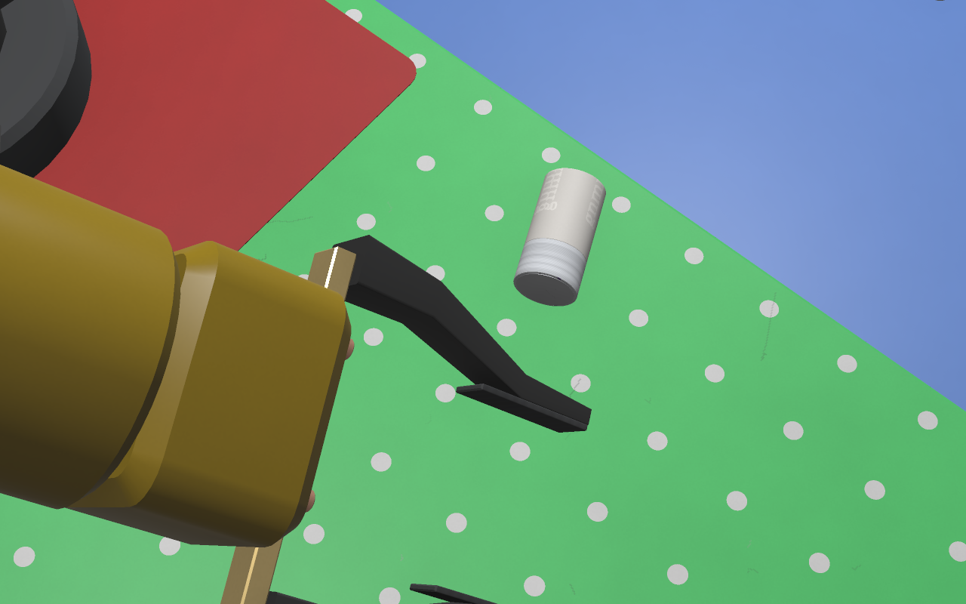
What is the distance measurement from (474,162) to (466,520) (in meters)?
0.158

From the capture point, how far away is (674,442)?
587mm

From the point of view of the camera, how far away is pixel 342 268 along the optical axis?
0.353 metres

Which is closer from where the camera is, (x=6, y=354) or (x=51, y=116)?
(x=6, y=354)

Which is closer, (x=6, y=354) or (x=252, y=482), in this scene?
(x=6, y=354)

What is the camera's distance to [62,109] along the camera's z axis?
0.625m

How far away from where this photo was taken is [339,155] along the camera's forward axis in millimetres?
645

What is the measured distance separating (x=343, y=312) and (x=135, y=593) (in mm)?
270

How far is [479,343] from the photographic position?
371mm

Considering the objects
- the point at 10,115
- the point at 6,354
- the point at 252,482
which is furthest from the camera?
the point at 10,115

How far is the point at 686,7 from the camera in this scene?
179.0 cm

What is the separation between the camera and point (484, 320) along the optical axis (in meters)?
0.610

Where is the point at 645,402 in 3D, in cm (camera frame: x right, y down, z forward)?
(6.3, 3.9, 59.5)

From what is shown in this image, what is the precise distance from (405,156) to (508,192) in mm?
47

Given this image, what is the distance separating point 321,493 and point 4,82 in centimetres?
21.2

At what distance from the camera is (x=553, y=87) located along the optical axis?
1734 millimetres

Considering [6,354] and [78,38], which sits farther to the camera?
[78,38]

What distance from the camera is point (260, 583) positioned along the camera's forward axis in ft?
1.089

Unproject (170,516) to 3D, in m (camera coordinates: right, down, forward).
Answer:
(-0.063, 0.043, 0.305)

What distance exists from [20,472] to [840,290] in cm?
140.6

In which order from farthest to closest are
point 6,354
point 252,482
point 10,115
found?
point 10,115 → point 252,482 → point 6,354

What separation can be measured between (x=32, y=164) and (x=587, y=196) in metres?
0.227

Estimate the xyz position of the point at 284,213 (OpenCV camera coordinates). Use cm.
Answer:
(-8.2, -3.7, 63.1)
